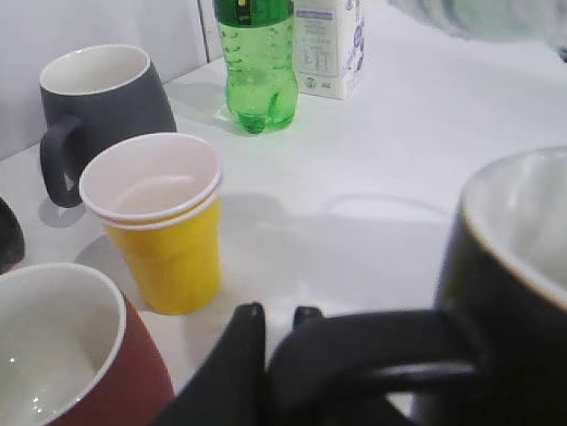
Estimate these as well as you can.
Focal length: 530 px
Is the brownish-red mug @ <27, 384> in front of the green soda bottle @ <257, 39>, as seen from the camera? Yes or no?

Yes

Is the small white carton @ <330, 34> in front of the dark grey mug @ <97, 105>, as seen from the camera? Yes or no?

No

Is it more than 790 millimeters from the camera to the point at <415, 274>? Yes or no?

No

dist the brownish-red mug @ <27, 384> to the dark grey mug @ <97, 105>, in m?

Looks like 0.176 meters.

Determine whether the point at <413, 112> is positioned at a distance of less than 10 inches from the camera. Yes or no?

No

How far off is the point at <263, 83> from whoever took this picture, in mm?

422 millimeters or so.

